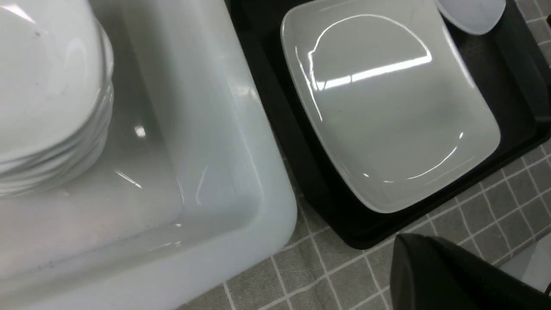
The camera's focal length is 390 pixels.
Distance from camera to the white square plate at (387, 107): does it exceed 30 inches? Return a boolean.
false
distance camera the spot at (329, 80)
16.7 inches
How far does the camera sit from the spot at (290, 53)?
16.0 inches
